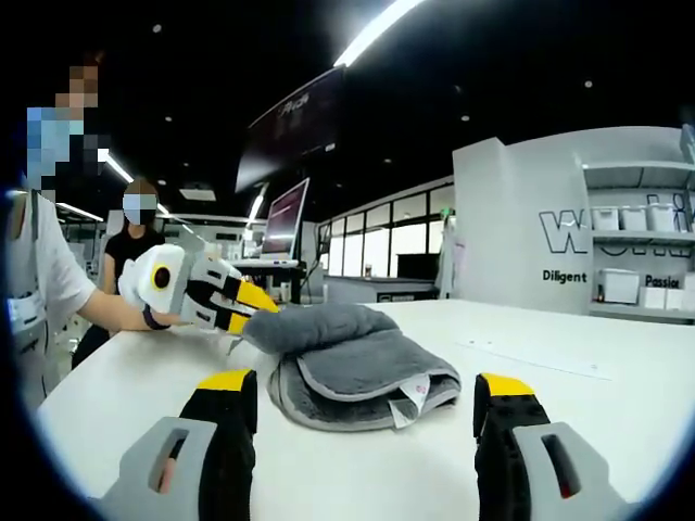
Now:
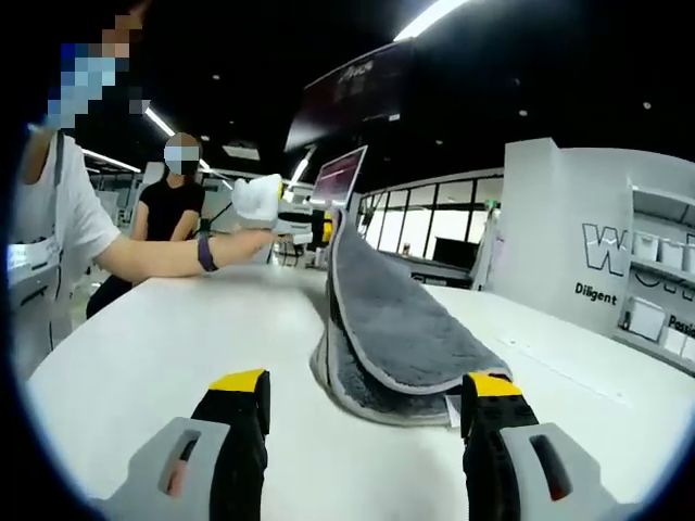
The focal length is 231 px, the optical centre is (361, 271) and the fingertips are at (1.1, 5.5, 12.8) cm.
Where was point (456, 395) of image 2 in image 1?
[401, 400]
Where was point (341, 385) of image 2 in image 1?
[291, 402]
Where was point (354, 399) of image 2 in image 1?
[303, 413]
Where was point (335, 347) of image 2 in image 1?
[285, 372]
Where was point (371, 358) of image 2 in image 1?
[315, 377]
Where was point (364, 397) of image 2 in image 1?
[310, 410]
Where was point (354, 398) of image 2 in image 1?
[303, 412]
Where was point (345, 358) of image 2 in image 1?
[294, 379]
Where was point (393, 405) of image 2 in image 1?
[337, 414]
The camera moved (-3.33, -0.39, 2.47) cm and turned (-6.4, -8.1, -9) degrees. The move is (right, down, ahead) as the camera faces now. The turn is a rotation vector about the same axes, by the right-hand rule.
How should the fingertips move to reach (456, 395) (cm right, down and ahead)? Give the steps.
Match in image 1: (401, 400)
Lens distortion: too large to triangulate
Depth by eye ≈ 15.4 cm
Right of the camera ≈ 7.6 cm
Down from the camera ≈ 9.9 cm
Offset = (right, down, depth) - fingertips = (7.6, 9.9, 15.4) - (1.1, 5.5, 12.8) = (6.5, 4.4, 2.6) cm
Would closing now pinch that exact spot? no
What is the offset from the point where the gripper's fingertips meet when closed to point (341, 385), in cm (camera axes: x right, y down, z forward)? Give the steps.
Match in image 1: (291, 402)
Lens distortion: too large to triangulate
Depth by eye ≈ 15.3 cm
Right of the camera ≈ -1.5 cm
Down from the camera ≈ 8.3 cm
Offset = (right, down, depth) - fingertips = (-1.5, 8.3, 15.3) - (1.1, 5.5, 12.8) = (-2.6, 2.8, 2.5) cm
Would closing now pinch that exact spot? no
